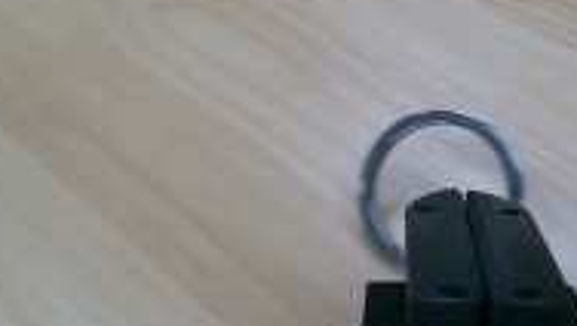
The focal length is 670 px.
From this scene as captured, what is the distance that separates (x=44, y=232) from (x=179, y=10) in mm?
62

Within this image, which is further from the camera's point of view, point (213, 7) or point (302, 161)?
point (213, 7)

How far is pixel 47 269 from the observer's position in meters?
0.136

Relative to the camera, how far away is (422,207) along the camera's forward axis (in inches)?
3.87

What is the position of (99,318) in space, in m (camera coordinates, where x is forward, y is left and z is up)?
(0.127, 0.034, -0.029)

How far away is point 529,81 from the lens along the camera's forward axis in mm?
136

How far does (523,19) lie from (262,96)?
2.38 inches

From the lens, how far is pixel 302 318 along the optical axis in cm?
11.8

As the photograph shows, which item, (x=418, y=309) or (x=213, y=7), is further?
(x=213, y=7)

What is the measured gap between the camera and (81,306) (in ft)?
0.424

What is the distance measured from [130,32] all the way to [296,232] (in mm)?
71

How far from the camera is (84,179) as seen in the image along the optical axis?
147 mm

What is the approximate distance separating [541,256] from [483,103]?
0.061 meters

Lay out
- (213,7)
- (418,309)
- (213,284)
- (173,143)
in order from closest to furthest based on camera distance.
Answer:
1. (418,309)
2. (213,284)
3. (173,143)
4. (213,7)

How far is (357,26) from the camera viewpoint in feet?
0.510

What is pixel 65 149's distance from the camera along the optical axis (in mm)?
153

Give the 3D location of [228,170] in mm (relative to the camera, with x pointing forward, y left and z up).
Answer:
(140, 11, -2)
